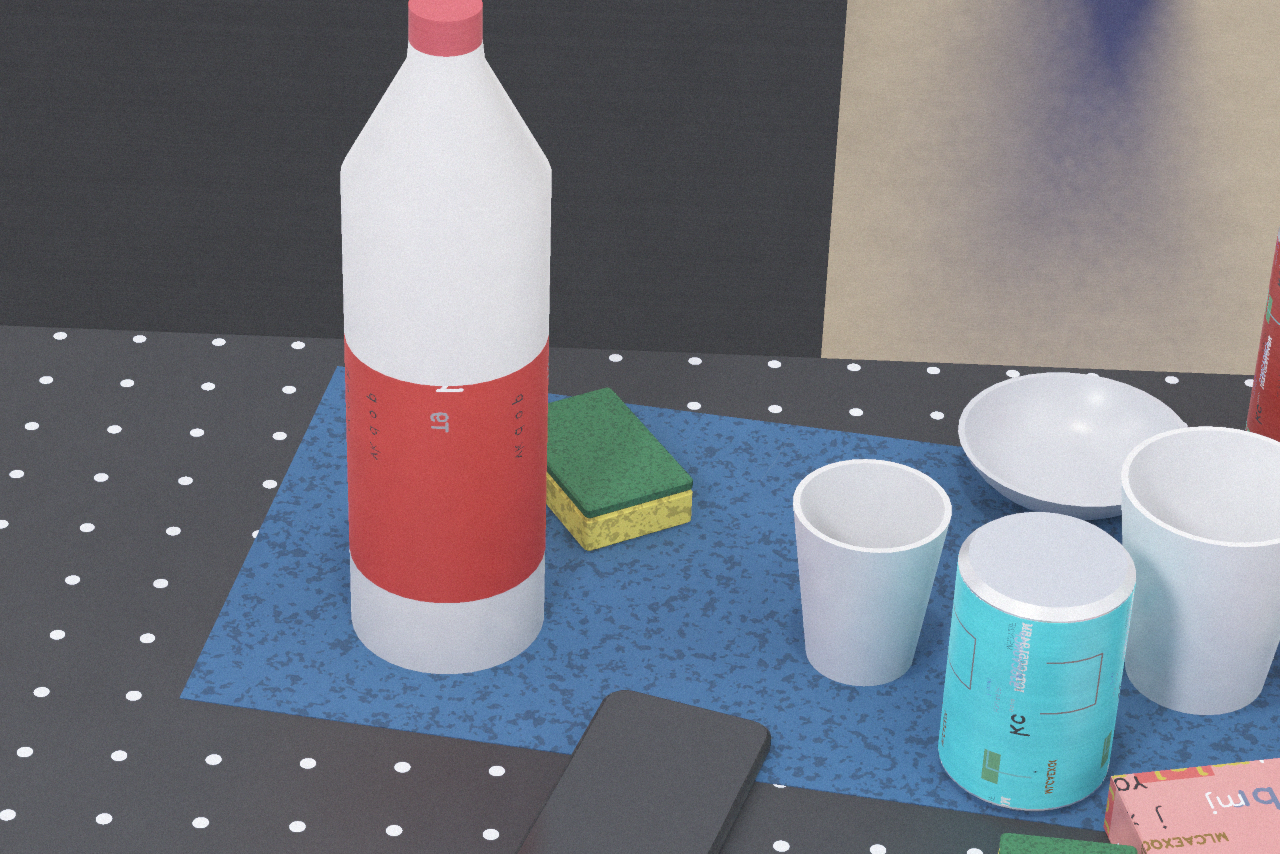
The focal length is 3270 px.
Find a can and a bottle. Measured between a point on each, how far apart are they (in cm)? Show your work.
Can: pixel (1035, 660), depth ≈ 134.5 cm
Bottle: pixel (446, 358), depth ≈ 136.4 cm
Difference across the image ≈ 27.3 cm
Depth difference = 136.4 − 134.5 = 1.9 cm
Distance = √(difference across the image² + depth difference²) = √(27.3² + 1.9²) = 27.4 cm
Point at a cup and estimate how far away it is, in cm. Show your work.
Pixel: (1199, 583)
Opposite edges: (1200, 427), (1200, 714)
Size in the image = 714 − 427 = 287 px
Real size ≈ 12.7 cm
Depth = focal length × real size / size in the image = 3270 × 12.7 / 287 = 144.7 cm
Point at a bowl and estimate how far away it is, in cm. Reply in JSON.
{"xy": [1060, 439], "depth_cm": 161.8}
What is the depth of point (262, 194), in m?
2.782
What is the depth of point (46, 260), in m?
2.826
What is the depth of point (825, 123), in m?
2.729
